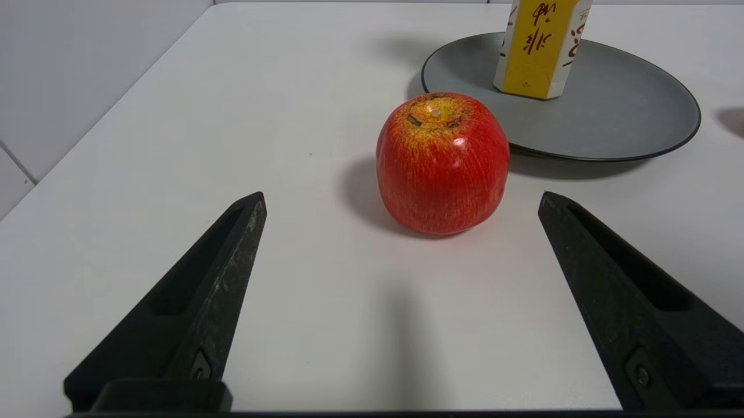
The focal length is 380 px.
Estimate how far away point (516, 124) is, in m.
0.31
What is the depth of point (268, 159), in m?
0.28
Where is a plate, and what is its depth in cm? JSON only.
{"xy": [616, 116], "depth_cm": 31.1}
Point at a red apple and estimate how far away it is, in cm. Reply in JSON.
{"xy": [443, 164], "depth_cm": 18.7}
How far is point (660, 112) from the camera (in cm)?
30.3
